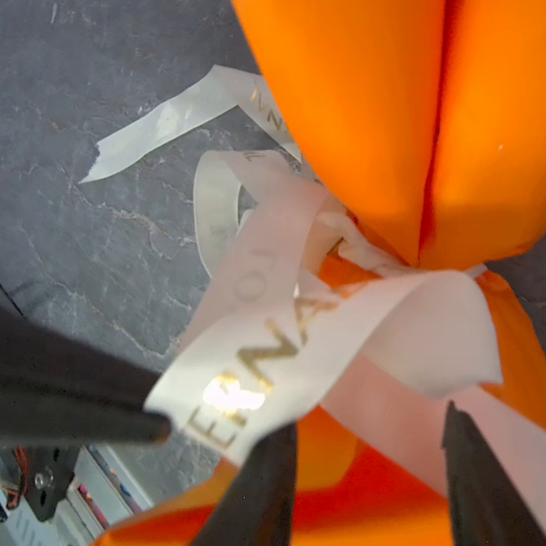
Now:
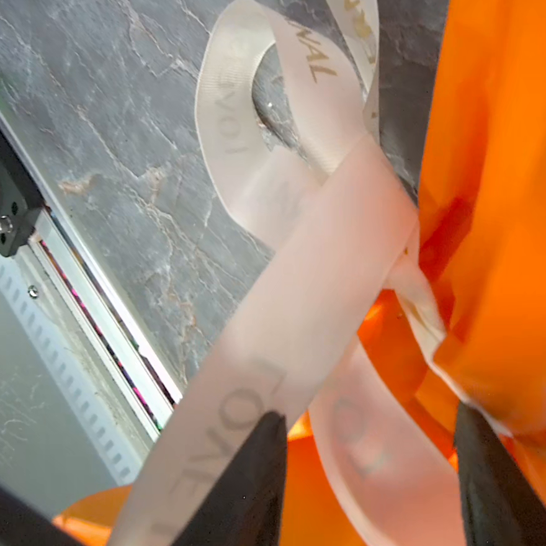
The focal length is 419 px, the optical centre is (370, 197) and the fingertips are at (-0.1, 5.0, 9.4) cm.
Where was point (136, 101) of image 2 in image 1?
[157, 288]
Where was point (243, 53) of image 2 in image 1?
[220, 196]
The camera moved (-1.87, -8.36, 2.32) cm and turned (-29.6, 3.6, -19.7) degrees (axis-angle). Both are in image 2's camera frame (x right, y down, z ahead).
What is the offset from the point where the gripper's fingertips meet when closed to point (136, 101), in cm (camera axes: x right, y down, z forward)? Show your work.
Same point in image 1: (157, 288)
Lens distortion: small, but non-square pixels can throw off triangulation
Depth by eye ≈ 21.7 cm
Right of the camera ≈ -12.2 cm
Down from the camera ≈ -4.7 cm
From the fingertips = (right, down, depth) - fingertips = (-12.2, -4.7, 21.7) - (-0.1, 5.0, 9.4) = (-12.1, -9.7, 12.3) cm
If I closed now, would that point be between the fingertips? no
